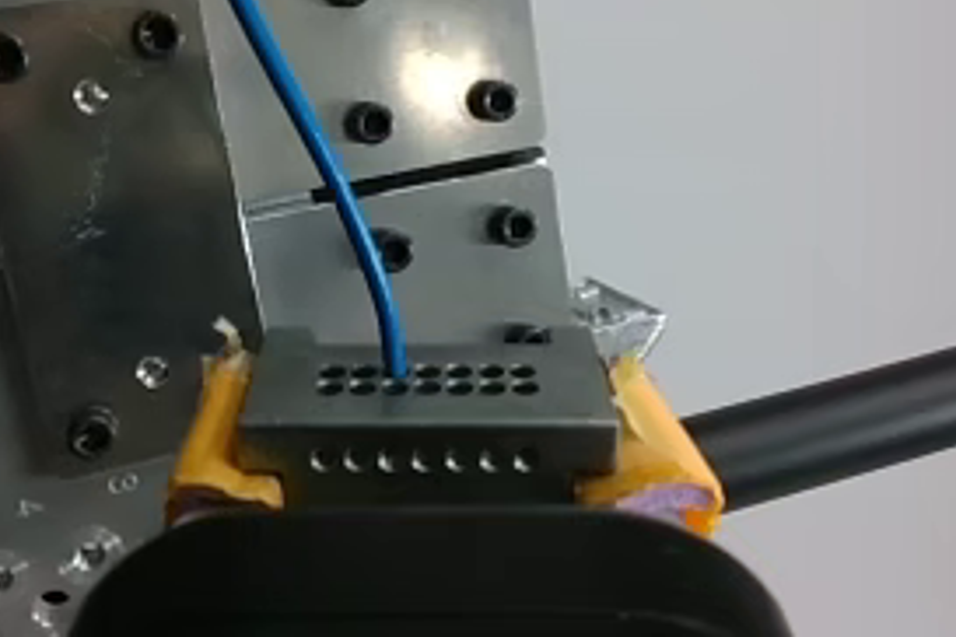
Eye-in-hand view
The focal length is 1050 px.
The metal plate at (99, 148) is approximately 4.8 cm in width.
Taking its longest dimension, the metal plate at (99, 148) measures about 9.8 cm.
